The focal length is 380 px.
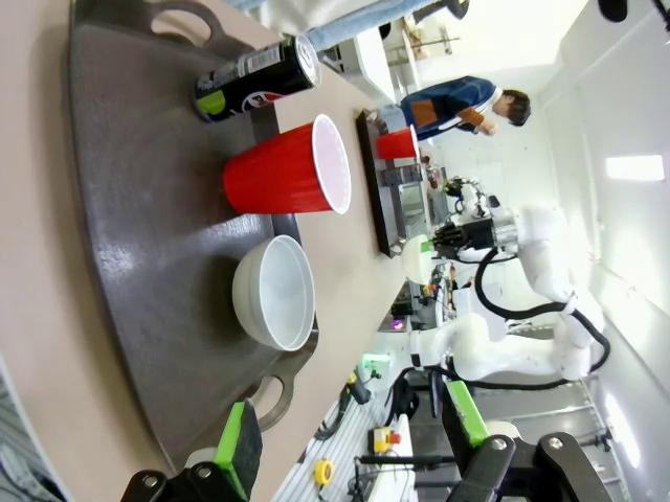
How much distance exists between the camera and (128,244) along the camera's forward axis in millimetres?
244

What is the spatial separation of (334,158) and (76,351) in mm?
283

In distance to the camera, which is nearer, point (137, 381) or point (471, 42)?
point (137, 381)

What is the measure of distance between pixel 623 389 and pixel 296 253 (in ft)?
12.25

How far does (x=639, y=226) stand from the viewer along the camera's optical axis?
7.837 feet

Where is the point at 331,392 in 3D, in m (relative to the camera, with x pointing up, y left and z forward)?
(-0.212, 0.005, 0.568)

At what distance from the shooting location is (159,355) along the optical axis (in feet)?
0.85

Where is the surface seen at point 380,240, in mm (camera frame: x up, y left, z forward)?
(44, -119, 981)

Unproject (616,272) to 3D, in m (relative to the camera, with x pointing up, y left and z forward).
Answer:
(-0.147, -2.645, 2.886)

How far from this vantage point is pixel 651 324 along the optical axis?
223.0 centimetres

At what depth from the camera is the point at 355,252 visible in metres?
0.77

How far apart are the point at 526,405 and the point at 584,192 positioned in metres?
2.39

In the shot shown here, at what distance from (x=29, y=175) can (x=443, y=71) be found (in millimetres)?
4562

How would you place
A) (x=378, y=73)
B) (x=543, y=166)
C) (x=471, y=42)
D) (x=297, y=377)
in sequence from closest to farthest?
(x=297, y=377) → (x=378, y=73) → (x=471, y=42) → (x=543, y=166)

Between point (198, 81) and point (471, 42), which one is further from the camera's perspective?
point (471, 42)

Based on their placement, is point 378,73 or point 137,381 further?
point 378,73

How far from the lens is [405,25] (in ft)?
12.01

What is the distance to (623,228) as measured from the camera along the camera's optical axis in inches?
105.26

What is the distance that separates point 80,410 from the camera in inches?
7.27

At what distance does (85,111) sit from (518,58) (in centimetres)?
451.5

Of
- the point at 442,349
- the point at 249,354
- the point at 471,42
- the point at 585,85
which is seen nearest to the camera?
the point at 249,354

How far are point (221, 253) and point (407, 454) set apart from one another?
4.267 ft

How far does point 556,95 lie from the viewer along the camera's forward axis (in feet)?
12.10
